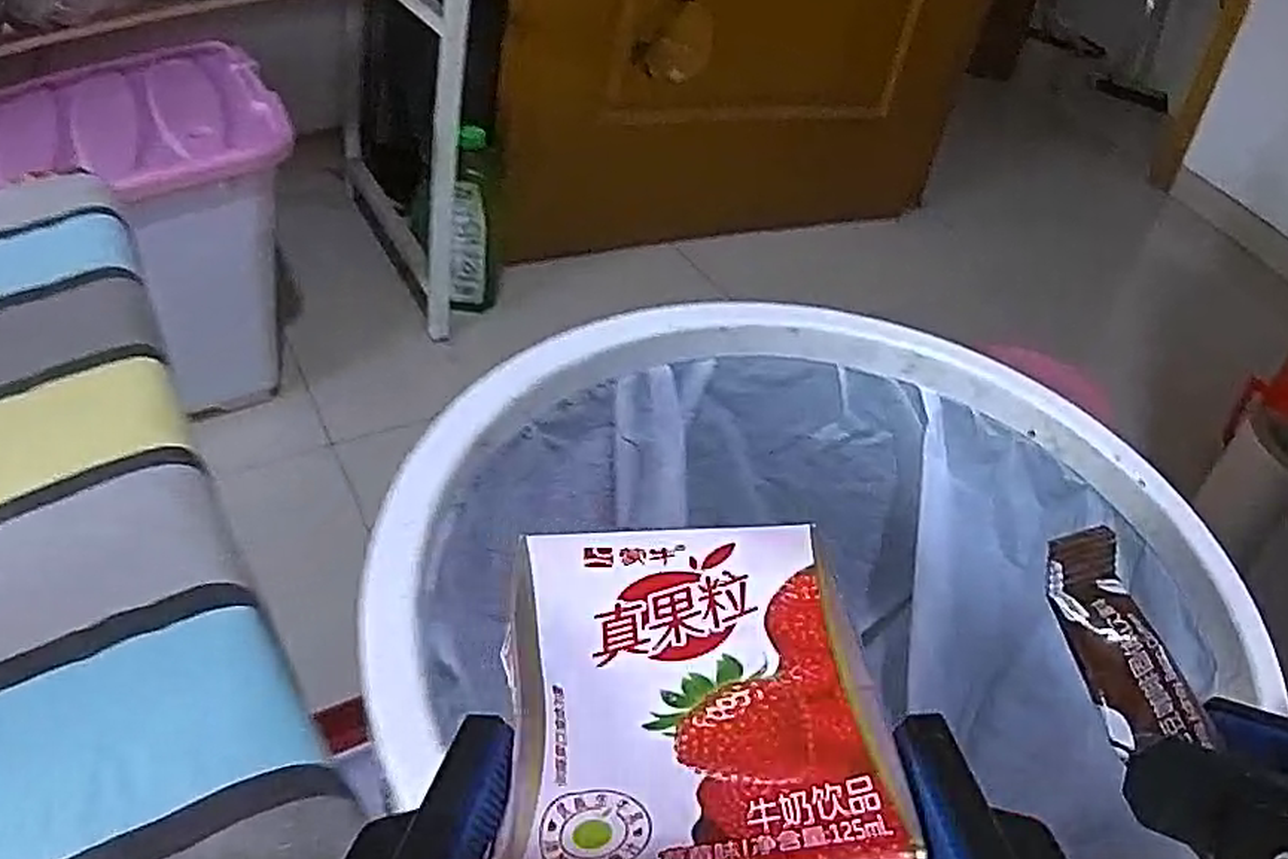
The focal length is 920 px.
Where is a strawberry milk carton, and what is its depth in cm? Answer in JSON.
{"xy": [706, 849], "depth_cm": 9.9}
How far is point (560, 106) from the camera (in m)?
1.090
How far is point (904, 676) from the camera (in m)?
0.345
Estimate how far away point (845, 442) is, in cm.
32.3
